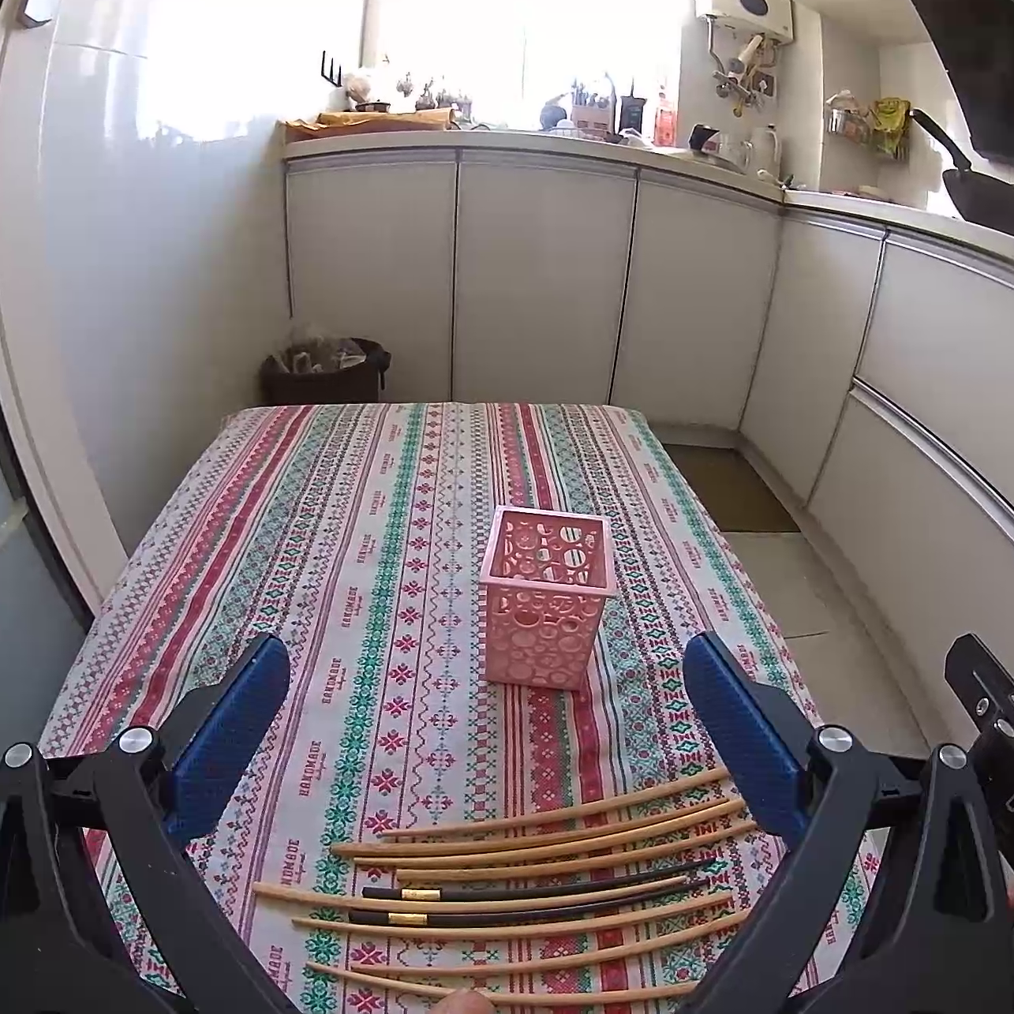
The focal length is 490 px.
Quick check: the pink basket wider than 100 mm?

No

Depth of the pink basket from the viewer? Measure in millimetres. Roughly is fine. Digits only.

330

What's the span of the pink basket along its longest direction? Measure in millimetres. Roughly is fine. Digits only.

117

